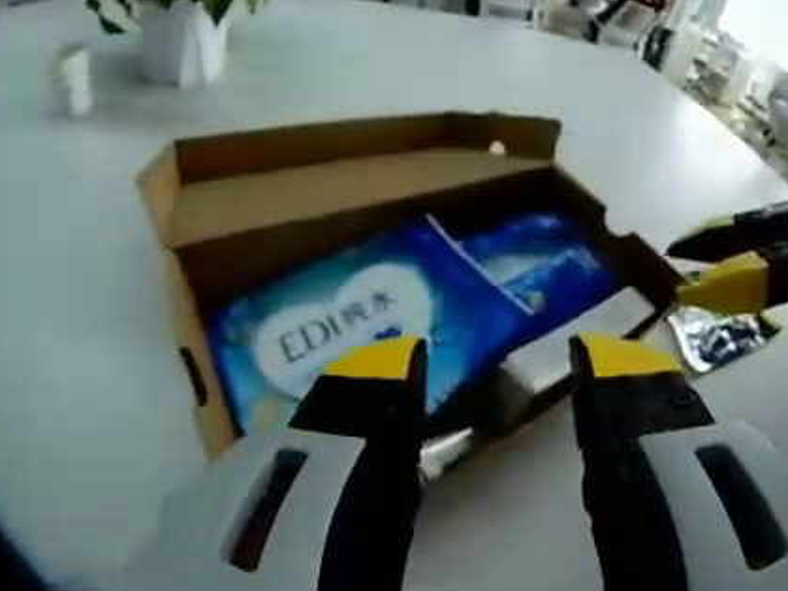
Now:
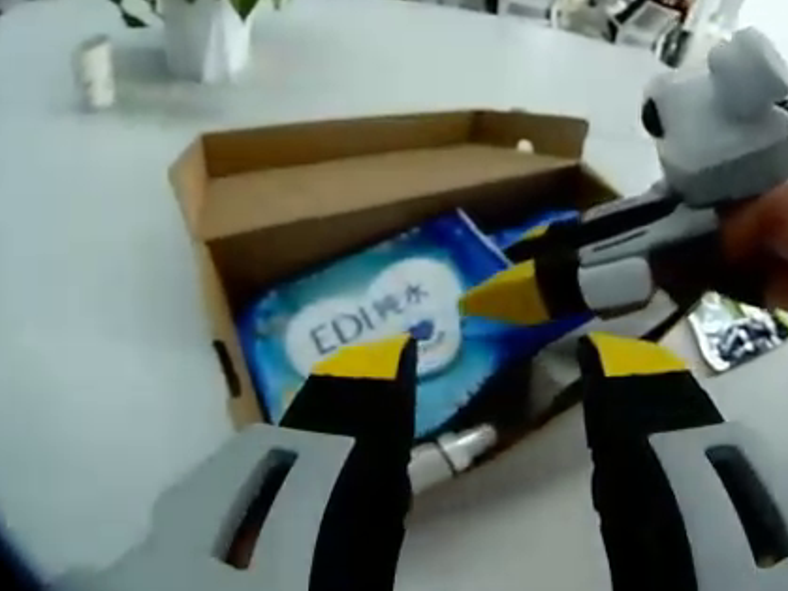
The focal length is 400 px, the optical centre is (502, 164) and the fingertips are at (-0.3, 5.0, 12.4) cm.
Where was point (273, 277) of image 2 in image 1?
[240, 284]
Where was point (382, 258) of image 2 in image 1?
[350, 265]
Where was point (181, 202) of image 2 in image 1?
[151, 209]
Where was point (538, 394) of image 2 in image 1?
[508, 400]
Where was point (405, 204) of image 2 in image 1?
[375, 209]
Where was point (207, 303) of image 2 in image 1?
[176, 311]
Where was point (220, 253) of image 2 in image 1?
[189, 260]
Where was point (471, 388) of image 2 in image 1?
[439, 396]
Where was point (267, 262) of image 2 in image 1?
[234, 269]
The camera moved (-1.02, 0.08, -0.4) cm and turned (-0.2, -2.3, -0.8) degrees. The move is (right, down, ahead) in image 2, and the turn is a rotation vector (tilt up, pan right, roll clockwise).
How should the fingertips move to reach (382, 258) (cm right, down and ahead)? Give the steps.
Match in image 1: (350, 265)
Lens distortion: too large to triangulate
Depth by eye ≈ 23.4 cm
Right of the camera ≈ -7.4 cm
Down from the camera ≈ 5.8 cm
From the fingertips = (right, down, depth) − fingertips = (-7.4, 5.8, 23.4) − (-0.3, 5.0, 12.4) = (-7.1, 0.8, 11.0) cm
Would closing now pinch that exact spot? no
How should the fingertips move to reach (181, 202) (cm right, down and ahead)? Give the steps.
Match in image 1: (151, 209)
Lens distortion: too large to triangulate
Depth by eye ≈ 15.5 cm
Right of the camera ≈ -16.4 cm
Down from the camera ≈ 1.9 cm
From the fingertips = (right, down, depth) − fingertips = (-16.4, 1.9, 15.5) − (-0.3, 5.0, 12.4) = (-16.1, -3.1, 3.1) cm
Would closing now pinch that exact spot? no
